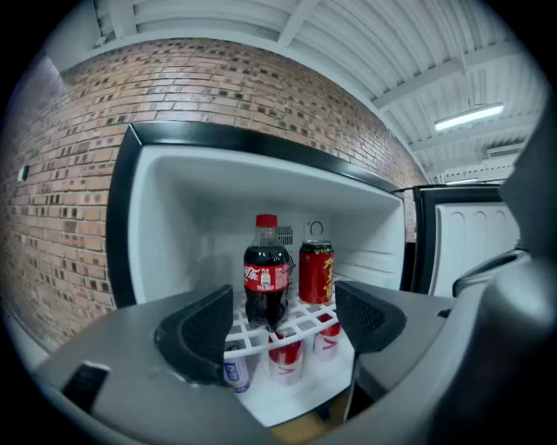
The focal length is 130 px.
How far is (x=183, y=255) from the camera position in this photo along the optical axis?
13.8 cm

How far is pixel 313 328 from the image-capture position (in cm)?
15.5

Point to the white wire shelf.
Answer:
(305,322)

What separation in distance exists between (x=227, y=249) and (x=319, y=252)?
193 mm

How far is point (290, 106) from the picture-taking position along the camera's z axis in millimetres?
595

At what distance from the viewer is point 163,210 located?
0.285ft

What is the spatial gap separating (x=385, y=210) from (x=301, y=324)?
0.270 metres

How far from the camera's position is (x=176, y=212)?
11.5cm

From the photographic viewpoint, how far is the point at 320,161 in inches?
4.52

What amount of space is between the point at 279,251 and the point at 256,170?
0.101 meters

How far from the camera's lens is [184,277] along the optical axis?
0.139 m

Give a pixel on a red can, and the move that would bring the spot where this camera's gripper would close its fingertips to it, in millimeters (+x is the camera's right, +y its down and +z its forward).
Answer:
(316, 272), offset (54, 35, 101)

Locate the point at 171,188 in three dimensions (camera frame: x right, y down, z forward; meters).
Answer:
(-0.097, -0.030, 0.097)

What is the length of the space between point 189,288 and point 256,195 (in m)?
0.163

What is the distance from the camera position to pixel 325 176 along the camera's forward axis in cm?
11.9

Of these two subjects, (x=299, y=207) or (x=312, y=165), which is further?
(x=299, y=207)

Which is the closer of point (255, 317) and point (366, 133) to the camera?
point (255, 317)

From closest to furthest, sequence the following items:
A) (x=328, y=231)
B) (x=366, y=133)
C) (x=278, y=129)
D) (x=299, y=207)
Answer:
1. (x=299, y=207)
2. (x=328, y=231)
3. (x=278, y=129)
4. (x=366, y=133)

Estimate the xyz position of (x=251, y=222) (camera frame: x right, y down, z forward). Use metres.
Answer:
(-0.064, 0.004, 0.297)

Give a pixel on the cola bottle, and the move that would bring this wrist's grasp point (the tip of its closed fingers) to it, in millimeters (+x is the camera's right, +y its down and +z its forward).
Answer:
[265, 282], offset (-25, 20, 37)
